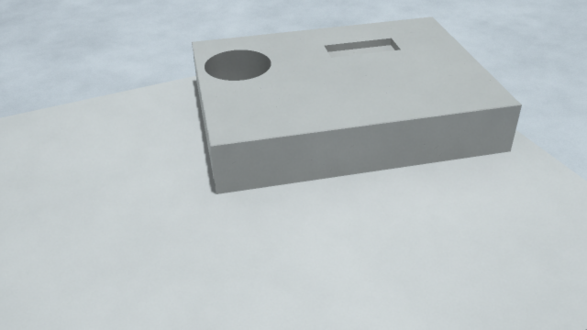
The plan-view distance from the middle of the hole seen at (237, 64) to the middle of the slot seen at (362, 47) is 8.6 centimeters.
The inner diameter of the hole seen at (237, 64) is 4.4 centimeters.
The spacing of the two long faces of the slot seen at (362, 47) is 1.9 centimeters.
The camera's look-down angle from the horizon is 37°.
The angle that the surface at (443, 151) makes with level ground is 90°.
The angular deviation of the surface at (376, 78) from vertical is 90°.
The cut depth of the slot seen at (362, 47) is 0.5 centimeters.
